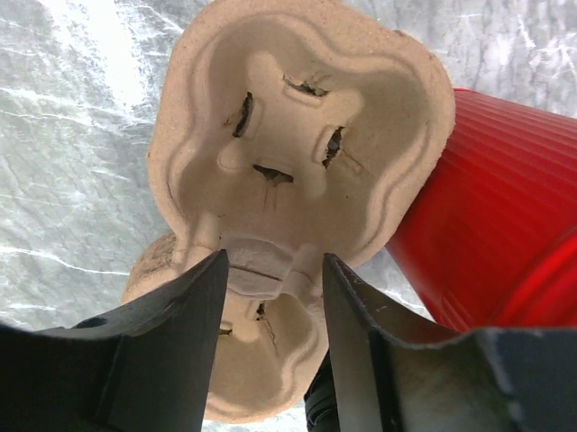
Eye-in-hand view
Relative to the red cup located at column 505, row 216, the pulp cup carrier located at column 297, row 135 is on the left in the image.
Sliding the pulp cup carrier located at column 297, row 135 over to the red cup located at column 505, row 216 would move it in the image in this vertical direction: down.
Pushing the red cup located at column 505, row 216 to the pulp cup carrier located at column 297, row 135 moves it, in depth from the camera, farther
